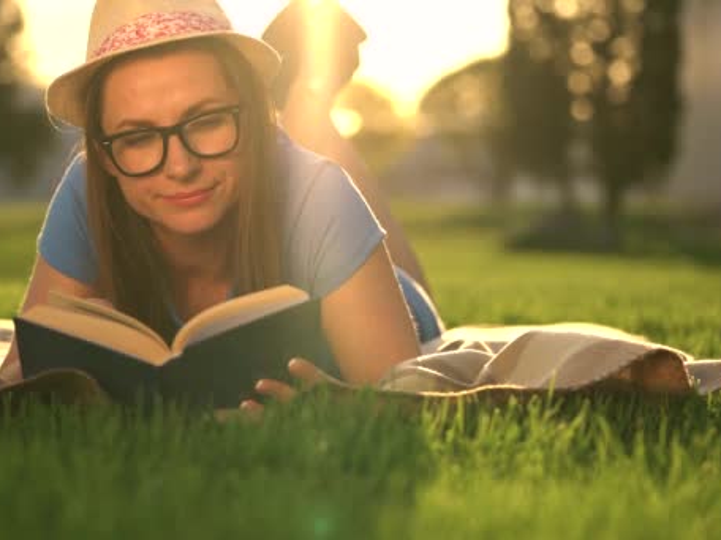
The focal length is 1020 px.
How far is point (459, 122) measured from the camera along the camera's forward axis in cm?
4622

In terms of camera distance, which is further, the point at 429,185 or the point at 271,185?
the point at 429,185

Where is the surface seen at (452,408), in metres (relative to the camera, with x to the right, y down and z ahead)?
(0.24, 0.36, 2.65)

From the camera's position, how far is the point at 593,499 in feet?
6.25

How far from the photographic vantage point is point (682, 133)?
30.6 m

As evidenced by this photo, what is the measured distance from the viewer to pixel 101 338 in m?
2.51

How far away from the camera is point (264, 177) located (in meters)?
2.96

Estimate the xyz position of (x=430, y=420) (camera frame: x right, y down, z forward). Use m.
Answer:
(0.17, 0.37, 2.54)

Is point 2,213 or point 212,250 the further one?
point 2,213

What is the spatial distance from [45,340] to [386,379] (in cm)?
92

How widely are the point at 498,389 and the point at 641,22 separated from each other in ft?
71.7

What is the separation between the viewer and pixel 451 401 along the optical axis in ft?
8.66

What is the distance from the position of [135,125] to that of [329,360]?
2.86 ft

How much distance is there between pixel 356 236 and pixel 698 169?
3077 cm

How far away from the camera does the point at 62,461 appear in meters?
2.14

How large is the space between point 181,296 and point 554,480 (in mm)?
1626

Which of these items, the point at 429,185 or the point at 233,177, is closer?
the point at 233,177

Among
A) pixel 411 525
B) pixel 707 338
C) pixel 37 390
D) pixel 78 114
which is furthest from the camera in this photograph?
pixel 707 338

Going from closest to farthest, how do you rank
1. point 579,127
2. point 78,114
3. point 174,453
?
point 174,453 → point 78,114 → point 579,127

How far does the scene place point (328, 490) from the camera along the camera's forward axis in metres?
1.98

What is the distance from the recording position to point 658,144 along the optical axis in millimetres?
22852

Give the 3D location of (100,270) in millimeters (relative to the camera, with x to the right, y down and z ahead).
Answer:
(-833, 3, 3225)

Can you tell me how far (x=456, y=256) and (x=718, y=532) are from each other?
20.8 metres
